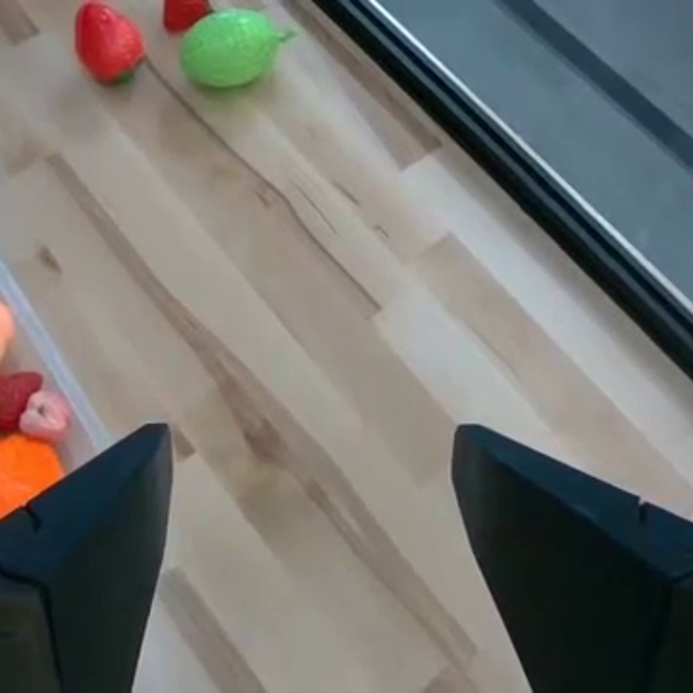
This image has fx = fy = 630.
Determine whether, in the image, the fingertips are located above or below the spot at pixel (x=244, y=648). above
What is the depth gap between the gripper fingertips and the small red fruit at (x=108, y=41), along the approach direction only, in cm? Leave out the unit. 36.0
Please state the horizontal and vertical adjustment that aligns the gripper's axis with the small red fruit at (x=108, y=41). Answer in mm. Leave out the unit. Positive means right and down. (-119, -98)
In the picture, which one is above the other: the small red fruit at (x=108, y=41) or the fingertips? the small red fruit at (x=108, y=41)
